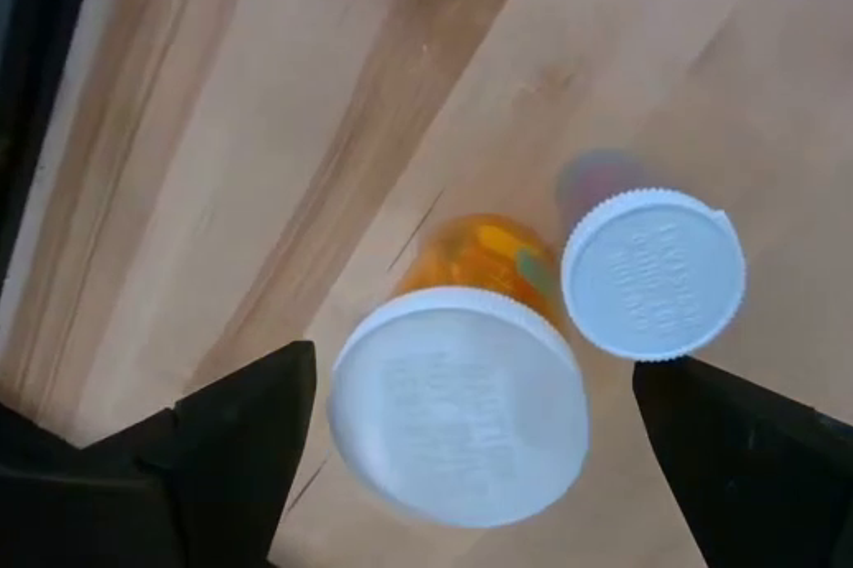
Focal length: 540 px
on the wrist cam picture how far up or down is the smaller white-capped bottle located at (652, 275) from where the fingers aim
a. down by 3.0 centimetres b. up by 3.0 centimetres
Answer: b
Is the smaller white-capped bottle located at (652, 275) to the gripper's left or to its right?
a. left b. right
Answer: b
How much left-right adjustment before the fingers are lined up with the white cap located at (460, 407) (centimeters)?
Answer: left by 0.6 centimetres
